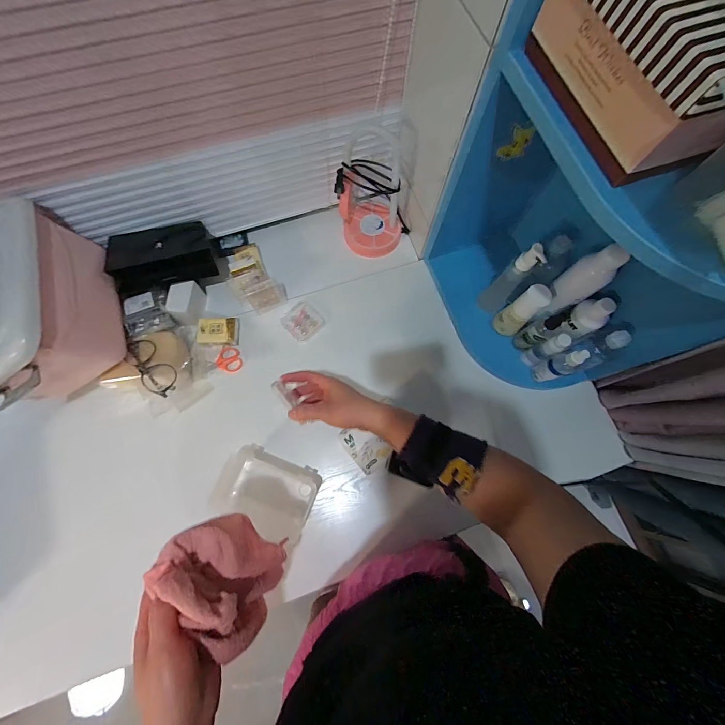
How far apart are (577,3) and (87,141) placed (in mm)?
651

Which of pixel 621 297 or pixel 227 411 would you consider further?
pixel 227 411

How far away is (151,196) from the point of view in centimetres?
60.4

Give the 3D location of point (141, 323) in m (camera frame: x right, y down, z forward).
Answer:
(-0.409, -0.072, 0.608)

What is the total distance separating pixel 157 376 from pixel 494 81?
66.5cm

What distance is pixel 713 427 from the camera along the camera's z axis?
1.450 ft

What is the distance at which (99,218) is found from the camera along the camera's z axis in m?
0.602

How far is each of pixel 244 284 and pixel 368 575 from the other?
1.875ft

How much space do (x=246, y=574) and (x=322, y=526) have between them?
27.7 cm

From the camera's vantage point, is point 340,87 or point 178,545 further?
point 340,87

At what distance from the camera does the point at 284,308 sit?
69.9cm

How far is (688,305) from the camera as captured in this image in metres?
0.412

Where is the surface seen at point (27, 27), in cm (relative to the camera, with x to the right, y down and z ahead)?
(-38.4, -38.4, 37.6)

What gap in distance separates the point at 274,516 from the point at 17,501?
0.511 meters

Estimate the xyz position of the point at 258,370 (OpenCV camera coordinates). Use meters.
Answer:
(-0.214, 0.017, 0.677)

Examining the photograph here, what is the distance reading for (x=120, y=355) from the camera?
1.894ft

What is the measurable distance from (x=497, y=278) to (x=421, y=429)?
0.360 m

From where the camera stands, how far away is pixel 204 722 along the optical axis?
10.94 inches

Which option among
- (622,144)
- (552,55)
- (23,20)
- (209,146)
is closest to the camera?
(622,144)

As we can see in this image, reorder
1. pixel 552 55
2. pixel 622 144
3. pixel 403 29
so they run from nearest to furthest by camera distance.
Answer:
pixel 622 144
pixel 552 55
pixel 403 29

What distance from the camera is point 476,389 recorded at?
2.134 feet

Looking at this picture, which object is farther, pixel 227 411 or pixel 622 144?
pixel 227 411

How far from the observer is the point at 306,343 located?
2.262 ft
